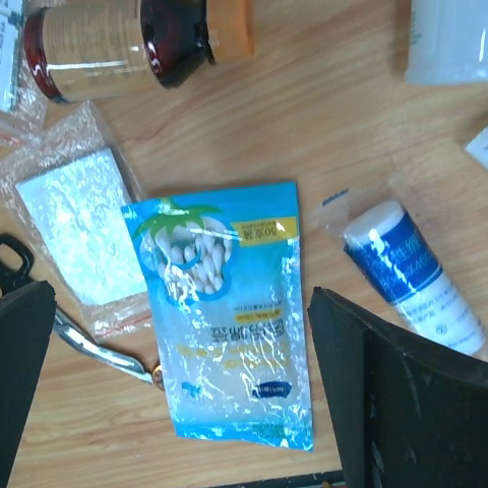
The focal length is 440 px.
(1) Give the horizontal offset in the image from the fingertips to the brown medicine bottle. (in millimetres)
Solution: left 31
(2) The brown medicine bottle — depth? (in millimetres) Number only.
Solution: 184
